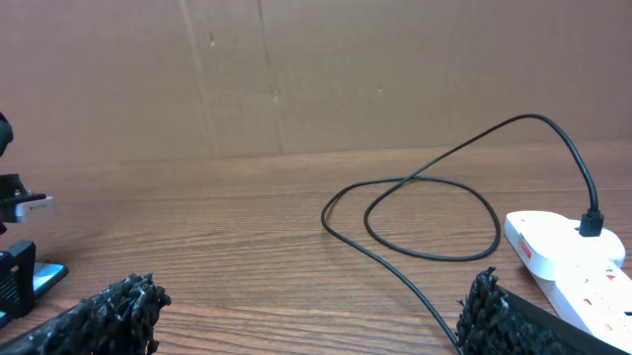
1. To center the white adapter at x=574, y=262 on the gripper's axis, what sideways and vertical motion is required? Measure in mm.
217 right, then 104 down
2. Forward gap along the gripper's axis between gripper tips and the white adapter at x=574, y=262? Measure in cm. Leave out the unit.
14.0
